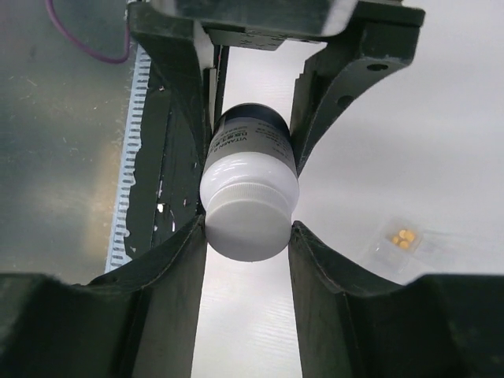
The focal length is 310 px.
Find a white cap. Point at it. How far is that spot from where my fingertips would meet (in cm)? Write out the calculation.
Where the fingertips would meet: pixel (247, 226), depth ≈ 14.9 cm
White cap: pixel (250, 206), depth ≈ 12.9 cm
Forward = object depth − fingertip depth = 12.9 − 14.9 = -2.0 cm
Right of the fingertips ≈ 0.1 cm
Down from the fingertips ≈ -1.0 cm
Distance = √(forward² + right² + down²) = √((-2.0)² + 0.1² + (-1.0)²) = 2.2 cm
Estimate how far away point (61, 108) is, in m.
0.48
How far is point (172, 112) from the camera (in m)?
0.45
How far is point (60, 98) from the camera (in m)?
0.49
